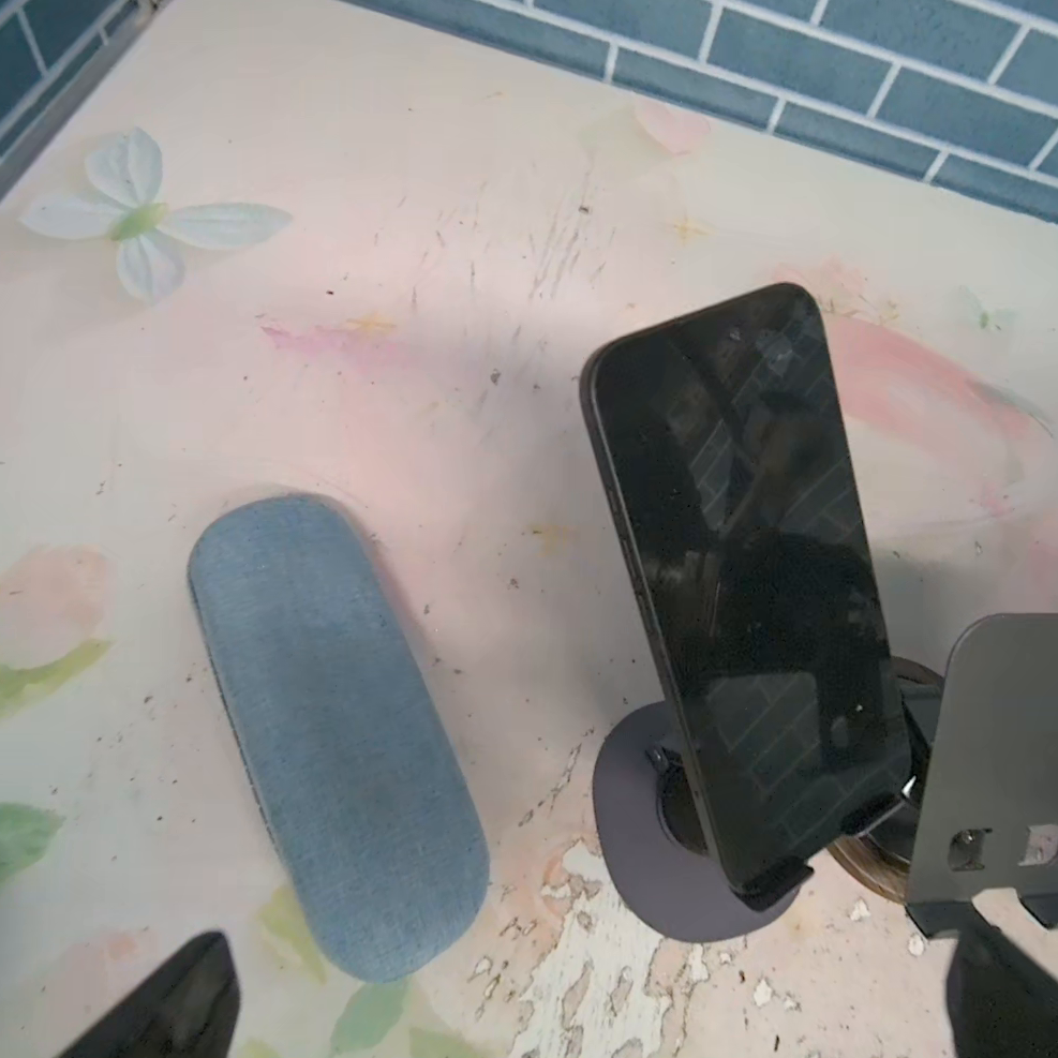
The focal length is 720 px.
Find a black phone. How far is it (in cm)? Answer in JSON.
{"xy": [711, 395], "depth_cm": 18.1}
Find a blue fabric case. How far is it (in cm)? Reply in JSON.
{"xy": [331, 712], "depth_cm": 23.8}
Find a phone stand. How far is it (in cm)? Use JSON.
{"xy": [1039, 676], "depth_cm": 22.8}
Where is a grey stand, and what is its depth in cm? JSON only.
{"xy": [674, 891], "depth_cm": 26.3}
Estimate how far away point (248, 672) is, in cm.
23.8
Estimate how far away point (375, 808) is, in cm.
22.8
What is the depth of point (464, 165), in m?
0.427
